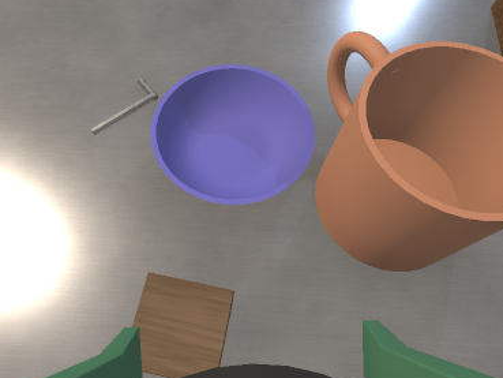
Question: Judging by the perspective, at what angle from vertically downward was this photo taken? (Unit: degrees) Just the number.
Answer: 25

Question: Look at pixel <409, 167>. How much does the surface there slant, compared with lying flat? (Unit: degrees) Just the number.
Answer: 0

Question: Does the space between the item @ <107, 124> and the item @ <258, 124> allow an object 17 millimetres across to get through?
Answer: yes

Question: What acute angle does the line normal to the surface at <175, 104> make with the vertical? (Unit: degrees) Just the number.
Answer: 61

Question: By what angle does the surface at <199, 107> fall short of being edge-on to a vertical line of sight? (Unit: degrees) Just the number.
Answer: 44

